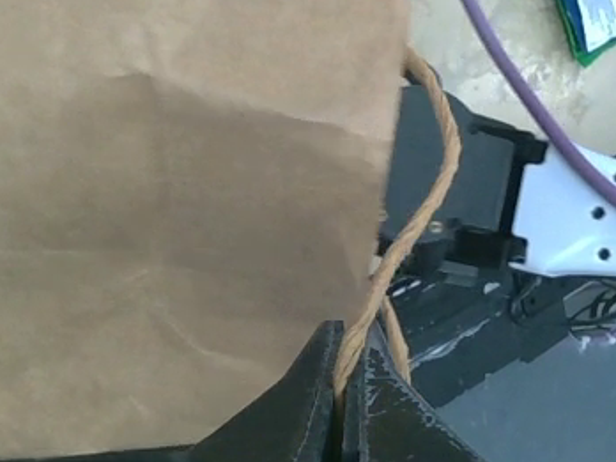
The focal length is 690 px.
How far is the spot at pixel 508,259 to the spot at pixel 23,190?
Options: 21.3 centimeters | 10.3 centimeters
21.3 centimeters
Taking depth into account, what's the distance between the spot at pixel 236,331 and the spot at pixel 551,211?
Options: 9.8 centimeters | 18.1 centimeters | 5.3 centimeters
18.1 centimeters
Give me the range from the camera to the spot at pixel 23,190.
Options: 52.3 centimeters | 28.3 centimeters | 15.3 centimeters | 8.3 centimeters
15.3 centimeters
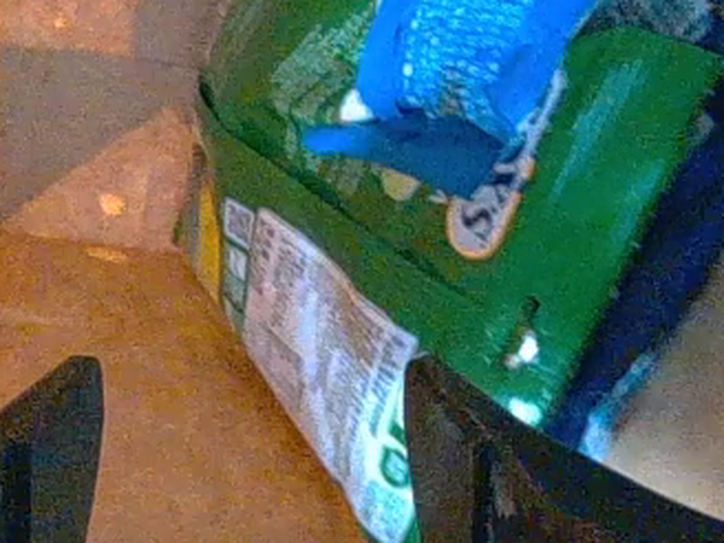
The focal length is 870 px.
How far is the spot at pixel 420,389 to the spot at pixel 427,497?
1.7 centimeters.
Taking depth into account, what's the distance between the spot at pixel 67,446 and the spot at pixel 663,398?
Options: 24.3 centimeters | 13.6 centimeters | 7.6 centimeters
13.6 centimeters
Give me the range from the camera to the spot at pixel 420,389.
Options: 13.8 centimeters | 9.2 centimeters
13.8 centimeters
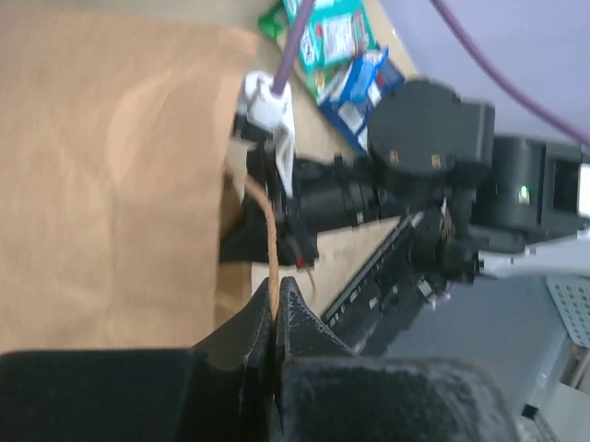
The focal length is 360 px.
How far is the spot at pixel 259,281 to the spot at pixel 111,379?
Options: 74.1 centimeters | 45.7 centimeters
45.7 centimeters
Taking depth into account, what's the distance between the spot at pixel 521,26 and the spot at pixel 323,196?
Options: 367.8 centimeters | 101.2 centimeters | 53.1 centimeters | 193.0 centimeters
53.1 centimeters
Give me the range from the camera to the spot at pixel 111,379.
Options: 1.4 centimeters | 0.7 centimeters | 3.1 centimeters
3.1 centimeters
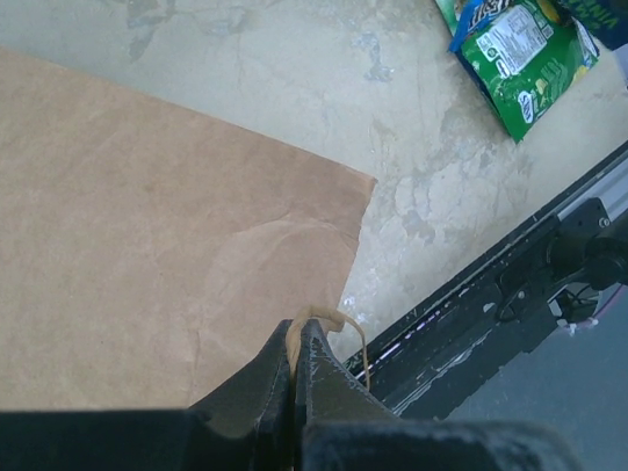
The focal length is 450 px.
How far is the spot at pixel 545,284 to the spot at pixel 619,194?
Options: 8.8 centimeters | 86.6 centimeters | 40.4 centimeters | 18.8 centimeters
18.8 centimeters
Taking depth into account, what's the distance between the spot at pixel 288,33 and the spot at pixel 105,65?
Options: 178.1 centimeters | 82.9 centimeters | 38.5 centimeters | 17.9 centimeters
17.9 centimeters
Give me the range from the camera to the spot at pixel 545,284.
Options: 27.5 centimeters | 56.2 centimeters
56.2 centimeters
